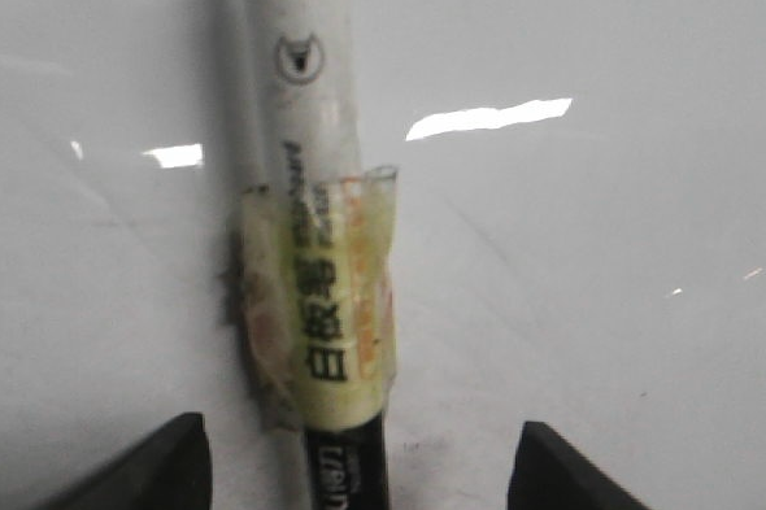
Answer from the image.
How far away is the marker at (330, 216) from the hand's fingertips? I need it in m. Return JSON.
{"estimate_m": 0.051}
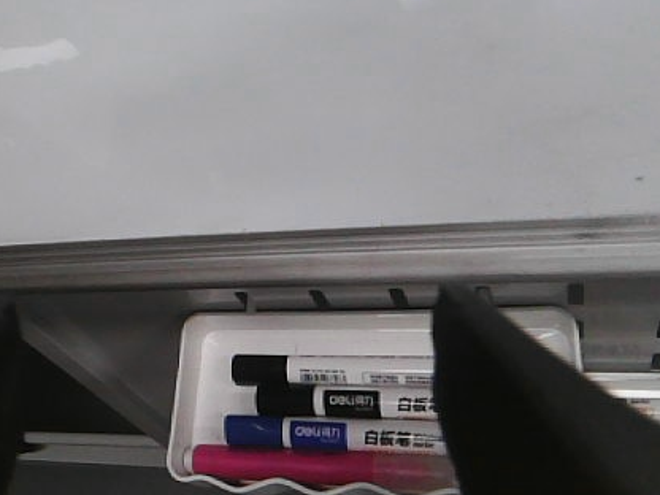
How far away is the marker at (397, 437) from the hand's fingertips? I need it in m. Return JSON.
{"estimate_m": 0.289}
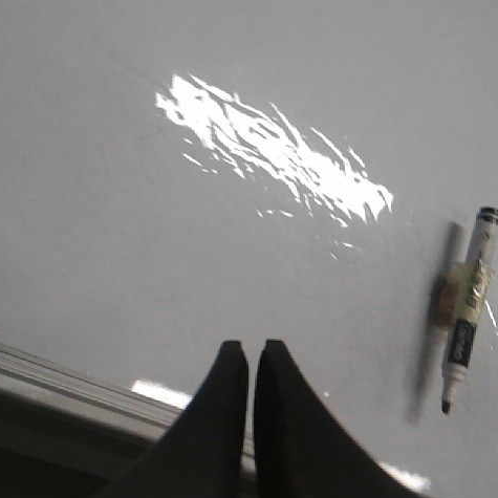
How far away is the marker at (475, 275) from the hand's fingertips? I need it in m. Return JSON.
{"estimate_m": 0.249}
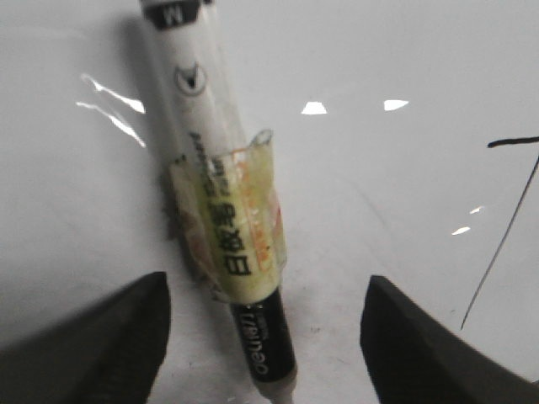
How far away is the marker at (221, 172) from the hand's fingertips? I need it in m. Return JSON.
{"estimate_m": 0.043}
